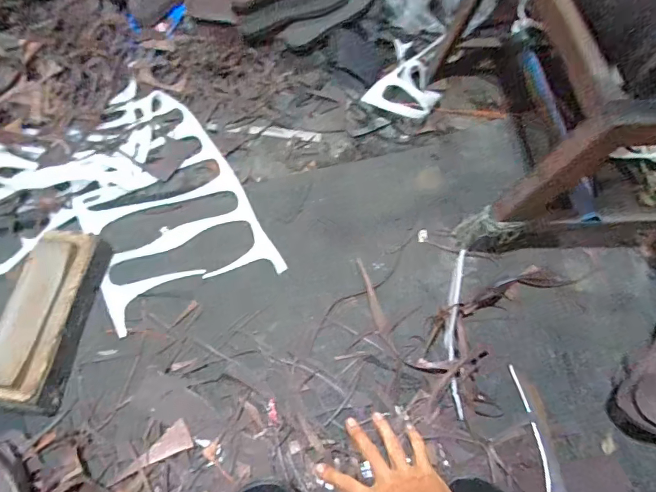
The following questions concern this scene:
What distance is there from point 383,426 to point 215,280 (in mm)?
316

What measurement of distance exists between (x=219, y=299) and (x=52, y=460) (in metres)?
0.28

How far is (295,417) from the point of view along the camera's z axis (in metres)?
0.55

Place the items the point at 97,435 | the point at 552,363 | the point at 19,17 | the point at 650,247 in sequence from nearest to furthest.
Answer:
the point at 97,435
the point at 552,363
the point at 650,247
the point at 19,17

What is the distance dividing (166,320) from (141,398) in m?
0.11

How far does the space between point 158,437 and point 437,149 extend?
647 mm

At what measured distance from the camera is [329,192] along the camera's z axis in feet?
2.39

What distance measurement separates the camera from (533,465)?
1.740ft

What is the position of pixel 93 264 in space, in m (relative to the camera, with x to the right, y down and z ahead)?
(-0.349, 0.028, 0.634)

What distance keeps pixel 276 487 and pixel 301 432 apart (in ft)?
0.31

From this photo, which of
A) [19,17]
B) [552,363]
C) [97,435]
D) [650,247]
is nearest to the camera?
[97,435]

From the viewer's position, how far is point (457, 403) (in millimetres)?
556

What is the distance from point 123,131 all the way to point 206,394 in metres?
0.50

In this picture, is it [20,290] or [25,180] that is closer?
[20,290]

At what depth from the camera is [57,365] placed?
0.55m

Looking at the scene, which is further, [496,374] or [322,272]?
[322,272]

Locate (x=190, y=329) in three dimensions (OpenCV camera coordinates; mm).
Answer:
(-195, 118, 604)

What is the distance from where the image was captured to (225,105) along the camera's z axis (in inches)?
32.16

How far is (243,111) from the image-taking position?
2.678ft

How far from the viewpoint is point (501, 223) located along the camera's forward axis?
60.9cm

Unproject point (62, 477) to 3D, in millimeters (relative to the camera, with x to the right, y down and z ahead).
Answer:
(-312, 273, 500)

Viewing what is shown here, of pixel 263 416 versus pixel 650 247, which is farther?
pixel 650 247

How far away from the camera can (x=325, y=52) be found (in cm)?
88.8
